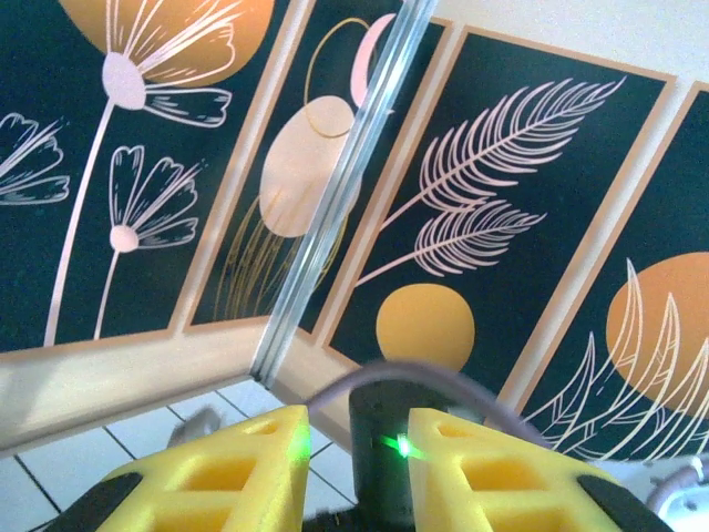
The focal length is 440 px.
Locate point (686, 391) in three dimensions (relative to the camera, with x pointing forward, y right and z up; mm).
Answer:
(604, 465, -172)

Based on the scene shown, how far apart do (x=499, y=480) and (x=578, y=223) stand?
680mm

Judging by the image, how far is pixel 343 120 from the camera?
0.766 m

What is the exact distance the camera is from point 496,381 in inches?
28.16

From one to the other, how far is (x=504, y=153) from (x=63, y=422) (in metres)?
0.735

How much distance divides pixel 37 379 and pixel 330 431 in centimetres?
45.8

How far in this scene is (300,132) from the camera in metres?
0.682

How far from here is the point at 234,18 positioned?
0.492m

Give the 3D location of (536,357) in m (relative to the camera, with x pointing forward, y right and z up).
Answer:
(0.689, 0.291, -0.140)

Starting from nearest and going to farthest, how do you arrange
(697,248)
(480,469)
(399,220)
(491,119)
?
(480,469)
(697,248)
(491,119)
(399,220)

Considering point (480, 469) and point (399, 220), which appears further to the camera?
point (399, 220)

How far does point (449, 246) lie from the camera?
0.750 metres

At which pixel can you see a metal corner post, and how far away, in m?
(332, 211), 0.823 m

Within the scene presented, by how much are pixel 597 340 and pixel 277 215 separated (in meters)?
0.535

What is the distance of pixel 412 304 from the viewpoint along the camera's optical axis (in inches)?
30.67

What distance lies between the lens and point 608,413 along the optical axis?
2.116 feet

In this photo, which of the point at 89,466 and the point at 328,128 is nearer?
the point at 89,466

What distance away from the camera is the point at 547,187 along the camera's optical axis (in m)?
0.683
